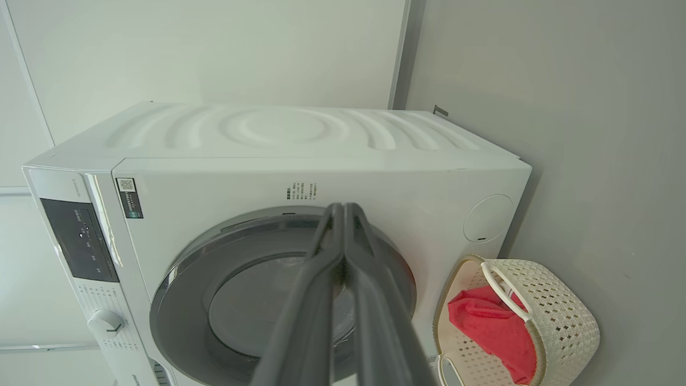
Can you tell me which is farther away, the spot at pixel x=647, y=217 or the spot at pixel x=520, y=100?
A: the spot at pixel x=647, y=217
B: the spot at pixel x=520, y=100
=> B
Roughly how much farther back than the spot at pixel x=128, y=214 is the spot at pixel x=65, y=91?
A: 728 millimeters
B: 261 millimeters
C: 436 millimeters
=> C
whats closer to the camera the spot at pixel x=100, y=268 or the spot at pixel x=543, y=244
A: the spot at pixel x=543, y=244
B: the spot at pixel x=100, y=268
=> B
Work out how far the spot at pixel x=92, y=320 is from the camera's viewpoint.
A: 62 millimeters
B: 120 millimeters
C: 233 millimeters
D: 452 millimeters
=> D
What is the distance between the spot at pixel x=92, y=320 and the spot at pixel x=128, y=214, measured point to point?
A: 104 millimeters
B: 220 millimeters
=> B
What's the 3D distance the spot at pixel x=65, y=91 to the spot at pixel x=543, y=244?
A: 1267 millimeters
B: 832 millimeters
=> A
